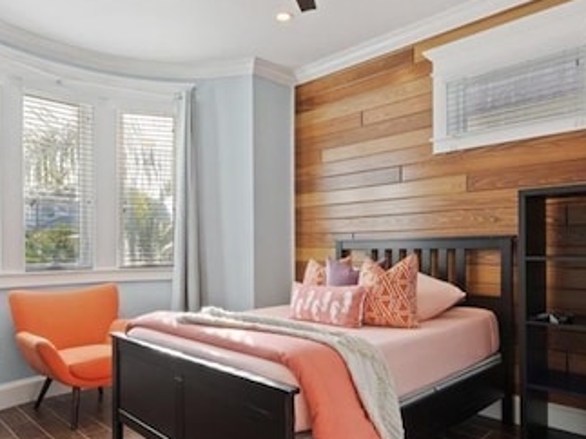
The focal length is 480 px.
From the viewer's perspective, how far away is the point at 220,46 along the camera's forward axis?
4193mm

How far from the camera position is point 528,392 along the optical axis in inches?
108

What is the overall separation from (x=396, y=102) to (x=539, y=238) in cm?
165

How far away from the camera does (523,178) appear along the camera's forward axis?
10.6 ft

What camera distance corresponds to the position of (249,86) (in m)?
4.53

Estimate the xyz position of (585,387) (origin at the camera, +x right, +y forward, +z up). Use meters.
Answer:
(1.66, 2.67, -0.96)

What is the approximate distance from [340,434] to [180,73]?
12.4 feet

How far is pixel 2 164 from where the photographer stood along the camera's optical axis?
380 centimetres

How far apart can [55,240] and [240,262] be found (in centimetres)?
158

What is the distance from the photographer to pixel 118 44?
13.5 ft

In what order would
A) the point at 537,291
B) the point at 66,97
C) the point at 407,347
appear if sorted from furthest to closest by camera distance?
the point at 66,97 > the point at 537,291 > the point at 407,347

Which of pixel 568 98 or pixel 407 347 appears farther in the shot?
pixel 568 98

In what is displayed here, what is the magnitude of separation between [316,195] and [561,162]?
2.18 metres

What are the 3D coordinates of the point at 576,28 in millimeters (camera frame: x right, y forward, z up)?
(1757, 3033, 1177)

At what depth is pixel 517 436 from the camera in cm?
295

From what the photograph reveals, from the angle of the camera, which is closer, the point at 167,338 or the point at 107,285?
the point at 167,338

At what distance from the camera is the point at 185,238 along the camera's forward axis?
4.42 m

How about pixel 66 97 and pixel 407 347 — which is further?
pixel 66 97

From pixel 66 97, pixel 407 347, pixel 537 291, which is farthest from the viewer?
pixel 66 97

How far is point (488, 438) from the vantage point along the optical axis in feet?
9.79

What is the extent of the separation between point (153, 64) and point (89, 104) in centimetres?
68

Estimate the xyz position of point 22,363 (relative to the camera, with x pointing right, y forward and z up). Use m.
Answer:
(-2.09, 3.74, -1.13)

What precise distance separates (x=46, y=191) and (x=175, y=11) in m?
1.81
